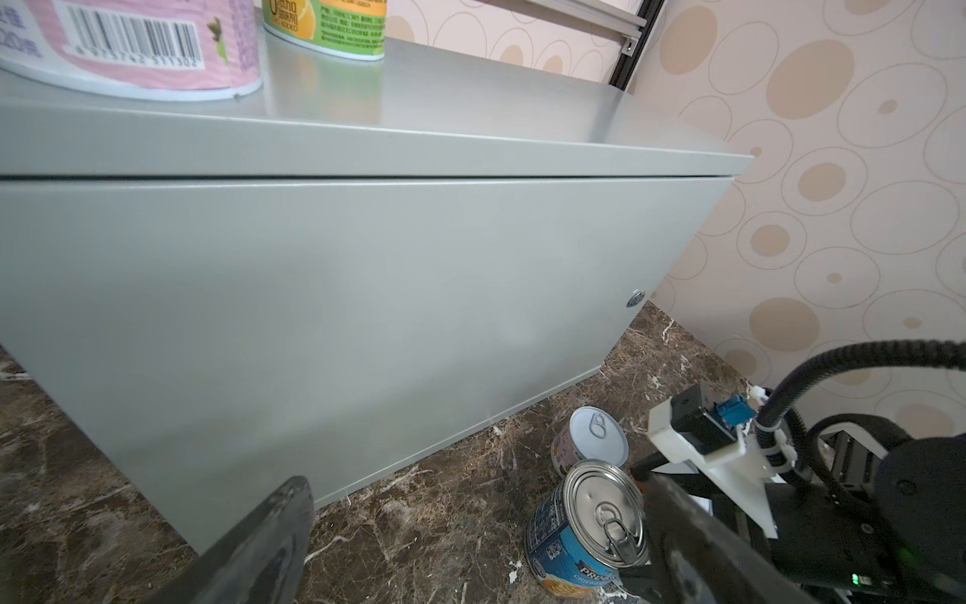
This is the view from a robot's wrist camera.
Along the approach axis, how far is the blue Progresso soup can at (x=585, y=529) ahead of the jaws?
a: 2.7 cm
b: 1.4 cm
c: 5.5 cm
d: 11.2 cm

d

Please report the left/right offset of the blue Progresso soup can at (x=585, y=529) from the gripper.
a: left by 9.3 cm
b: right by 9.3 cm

b

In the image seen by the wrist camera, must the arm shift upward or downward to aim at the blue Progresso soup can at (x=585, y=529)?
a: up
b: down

b

